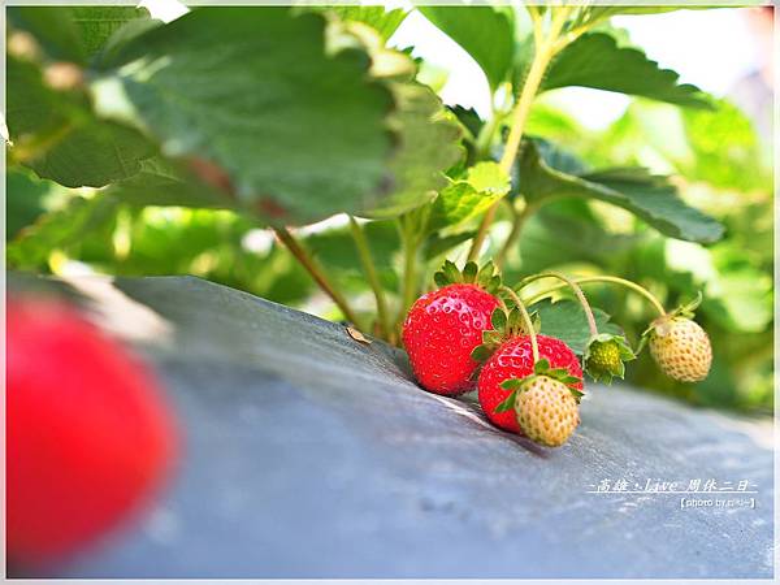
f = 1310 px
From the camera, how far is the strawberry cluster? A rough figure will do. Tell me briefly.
32 cm, roughly.
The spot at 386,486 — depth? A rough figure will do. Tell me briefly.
Somewhere near 25 cm.
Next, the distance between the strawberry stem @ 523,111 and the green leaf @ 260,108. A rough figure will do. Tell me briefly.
16 cm or so.
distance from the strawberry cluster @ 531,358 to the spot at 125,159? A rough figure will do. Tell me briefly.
Around 11 cm.
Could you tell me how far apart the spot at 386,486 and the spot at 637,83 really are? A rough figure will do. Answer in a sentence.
The distance is about 21 cm.
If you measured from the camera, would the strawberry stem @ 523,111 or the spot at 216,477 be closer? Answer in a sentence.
The spot at 216,477 is nearer the lens.
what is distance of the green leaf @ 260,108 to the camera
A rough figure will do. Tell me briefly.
Depth: 25 cm.
